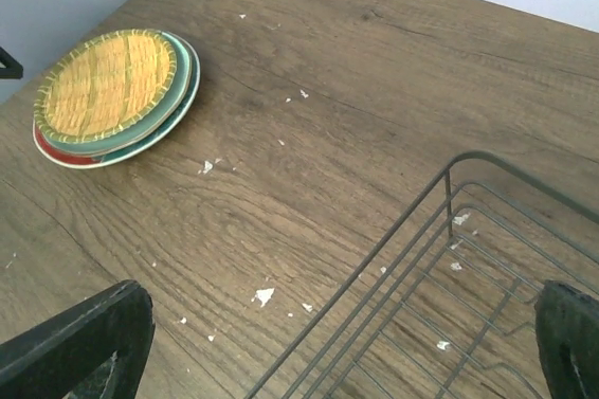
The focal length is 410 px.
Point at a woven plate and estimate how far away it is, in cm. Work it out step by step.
Position in the image: (111, 80)
Edges: (34, 121), (174, 51)
Apparent span = sqrt((174 - 34)^2 + (121 - 51)^2) = 157 px
True span: about 17.8 cm
Depth = focal length * true span / apparent span = 410 * 17.8 / 157 = 46.5 cm
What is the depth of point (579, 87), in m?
0.438
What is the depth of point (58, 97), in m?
0.504
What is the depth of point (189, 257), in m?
0.408
